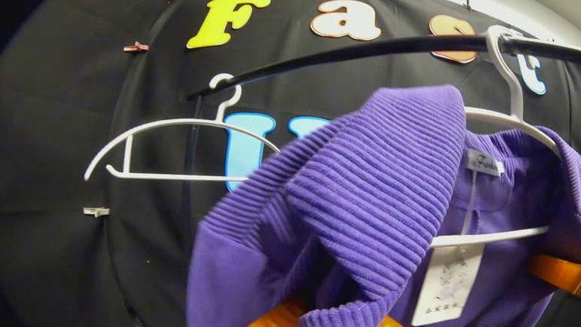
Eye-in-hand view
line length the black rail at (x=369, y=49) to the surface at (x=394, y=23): 67.6 centimeters
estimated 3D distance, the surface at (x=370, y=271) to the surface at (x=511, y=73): 16.5 centimeters
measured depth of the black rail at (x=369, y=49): 18.4 centimeters
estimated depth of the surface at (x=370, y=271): 6.5 centimeters
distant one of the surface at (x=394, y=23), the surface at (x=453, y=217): the surface at (x=394, y=23)
